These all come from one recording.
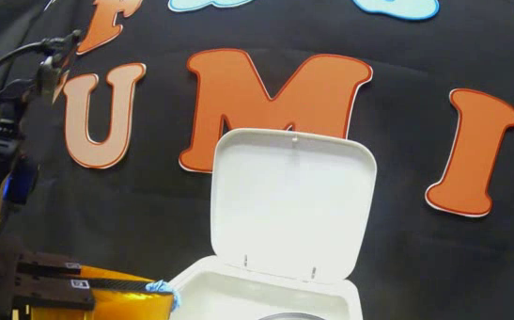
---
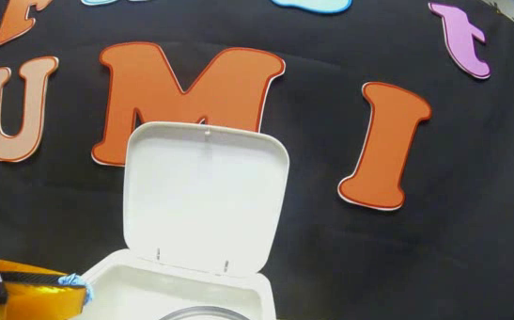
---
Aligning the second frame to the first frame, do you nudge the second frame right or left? right
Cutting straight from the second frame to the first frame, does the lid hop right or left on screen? right
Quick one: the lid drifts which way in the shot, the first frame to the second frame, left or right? left
